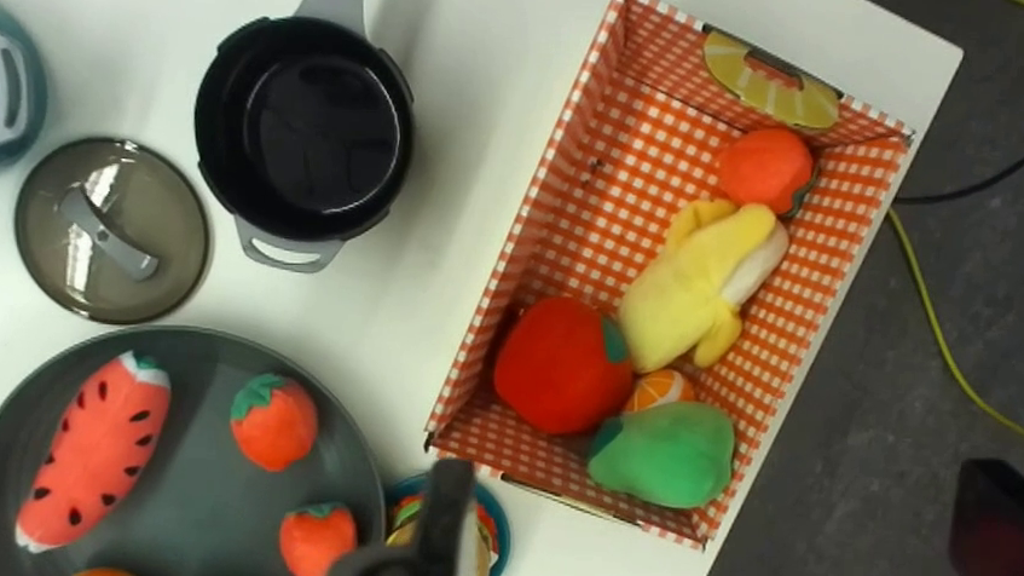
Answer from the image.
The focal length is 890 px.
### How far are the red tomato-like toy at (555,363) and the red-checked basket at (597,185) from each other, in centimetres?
12.7

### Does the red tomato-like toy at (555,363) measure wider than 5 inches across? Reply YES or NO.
NO

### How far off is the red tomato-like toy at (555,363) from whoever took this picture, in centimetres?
50.5

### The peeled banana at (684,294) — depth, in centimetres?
52.2

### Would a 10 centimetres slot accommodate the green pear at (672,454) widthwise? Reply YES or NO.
YES

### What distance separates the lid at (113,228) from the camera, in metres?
0.532

